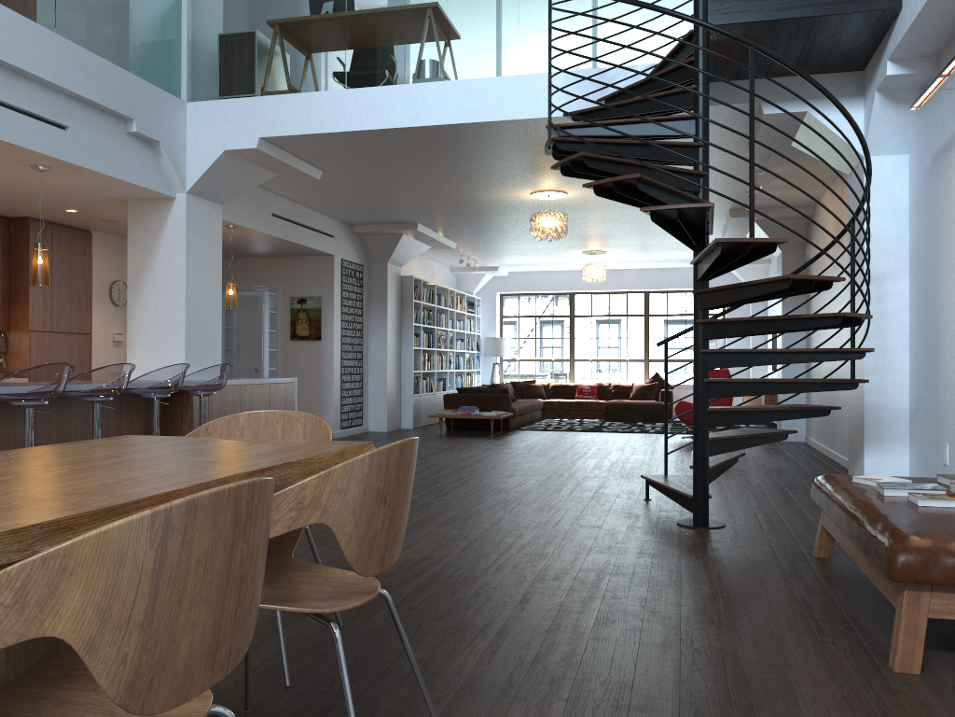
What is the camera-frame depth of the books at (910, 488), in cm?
362.1
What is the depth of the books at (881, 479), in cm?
394.3
